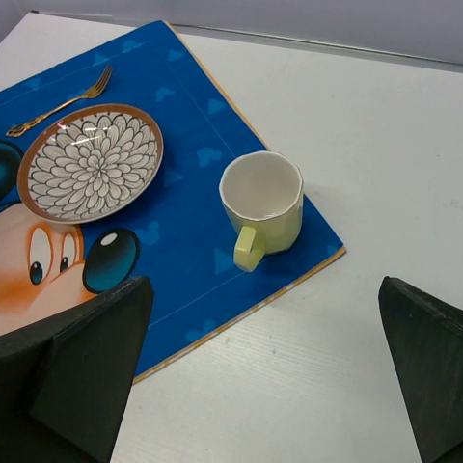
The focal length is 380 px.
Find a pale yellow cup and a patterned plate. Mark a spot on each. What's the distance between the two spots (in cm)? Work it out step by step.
Pale yellow cup: pixel (260, 185), depth: about 41.9 cm
Patterned plate: pixel (94, 161), depth: about 54.9 cm
Gap across the image: about 24.8 cm
Depth gap = 54.9 - 41.9 = 13.0 cm
Straight-line distance = sqrt(gap across the image^2 + depth gap^2) = sqrt(24.8^2 + 13.0^2) = 28.0 cm
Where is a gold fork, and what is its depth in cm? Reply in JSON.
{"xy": [95, 91], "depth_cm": 62.6}
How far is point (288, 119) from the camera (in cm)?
55.7
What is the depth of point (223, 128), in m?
0.558
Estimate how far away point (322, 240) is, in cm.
45.7
